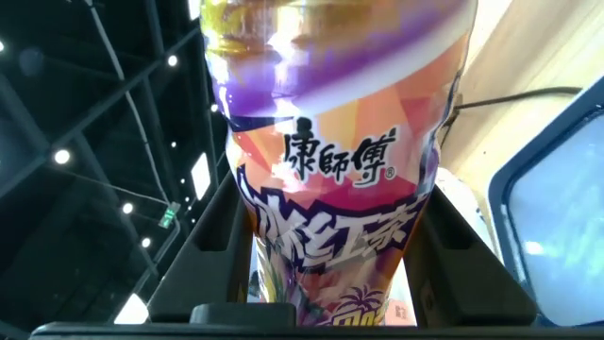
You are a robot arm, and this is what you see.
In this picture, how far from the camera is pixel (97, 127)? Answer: about 2.923 metres
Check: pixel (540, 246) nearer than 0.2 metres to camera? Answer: yes
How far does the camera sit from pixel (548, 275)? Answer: about 0.128 metres
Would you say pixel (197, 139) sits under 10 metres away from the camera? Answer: yes
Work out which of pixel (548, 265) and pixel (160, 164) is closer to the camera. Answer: pixel (548, 265)
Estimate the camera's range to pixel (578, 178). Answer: about 0.122 metres
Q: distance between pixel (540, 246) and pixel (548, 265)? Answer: about 0.009 metres
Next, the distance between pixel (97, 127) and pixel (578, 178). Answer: about 3.489 metres
